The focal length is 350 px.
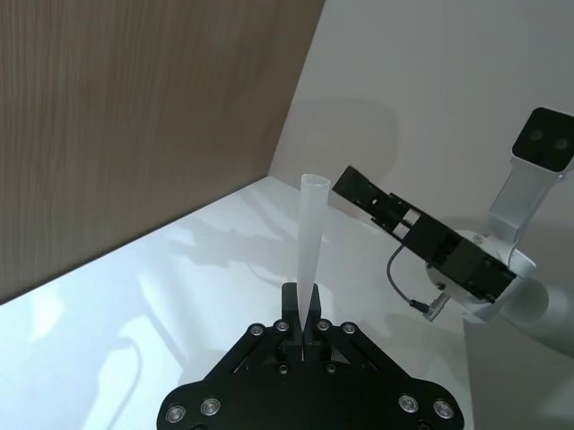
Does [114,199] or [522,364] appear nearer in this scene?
[114,199]

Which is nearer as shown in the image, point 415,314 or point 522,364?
point 415,314

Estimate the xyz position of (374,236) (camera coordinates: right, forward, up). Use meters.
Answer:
(0.194, 0.779, -0.043)

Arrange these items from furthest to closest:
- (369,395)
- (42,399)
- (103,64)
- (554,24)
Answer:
(554,24), (103,64), (42,399), (369,395)

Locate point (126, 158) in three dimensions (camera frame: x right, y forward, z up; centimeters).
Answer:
(-18.9, 41.6, 7.0)

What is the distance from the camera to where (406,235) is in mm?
228

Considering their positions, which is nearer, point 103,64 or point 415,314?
point 103,64

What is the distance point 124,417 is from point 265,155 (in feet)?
1.96

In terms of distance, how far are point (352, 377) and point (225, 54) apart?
477 mm

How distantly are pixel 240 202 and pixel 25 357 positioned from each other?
1.468 feet

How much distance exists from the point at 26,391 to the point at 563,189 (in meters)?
0.81

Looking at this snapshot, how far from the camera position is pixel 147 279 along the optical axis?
0.45m

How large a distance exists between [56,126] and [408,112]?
1.972 ft

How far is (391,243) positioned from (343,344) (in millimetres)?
660

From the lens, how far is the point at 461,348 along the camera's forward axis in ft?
1.76

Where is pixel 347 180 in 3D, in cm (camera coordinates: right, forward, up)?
(3.7, 21.4, 2.2)

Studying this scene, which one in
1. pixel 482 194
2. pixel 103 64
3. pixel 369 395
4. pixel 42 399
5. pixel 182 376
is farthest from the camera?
pixel 482 194

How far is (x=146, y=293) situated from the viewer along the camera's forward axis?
42.9 centimetres

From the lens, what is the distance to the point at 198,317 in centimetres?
42.5

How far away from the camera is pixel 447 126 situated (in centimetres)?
67.4

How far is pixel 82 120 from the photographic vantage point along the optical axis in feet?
1.10

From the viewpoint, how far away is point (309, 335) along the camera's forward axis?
0.502 ft

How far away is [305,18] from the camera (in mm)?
650
